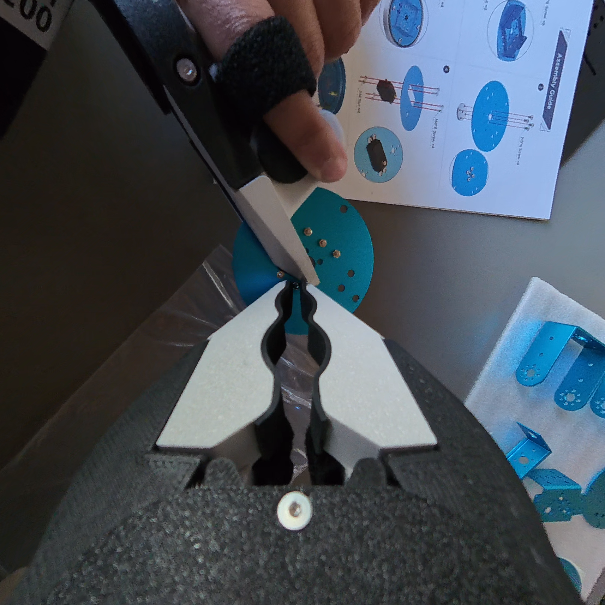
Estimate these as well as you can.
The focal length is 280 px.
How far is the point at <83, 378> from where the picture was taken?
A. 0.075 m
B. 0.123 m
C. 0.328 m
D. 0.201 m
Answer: D
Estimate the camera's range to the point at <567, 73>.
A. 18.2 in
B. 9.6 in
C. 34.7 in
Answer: B
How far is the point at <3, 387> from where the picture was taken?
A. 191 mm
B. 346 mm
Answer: A
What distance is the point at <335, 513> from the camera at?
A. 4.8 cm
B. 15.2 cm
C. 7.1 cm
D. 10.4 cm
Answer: A
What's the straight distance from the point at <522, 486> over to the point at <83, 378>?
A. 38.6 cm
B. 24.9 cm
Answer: B
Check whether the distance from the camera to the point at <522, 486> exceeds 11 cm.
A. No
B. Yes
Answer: A
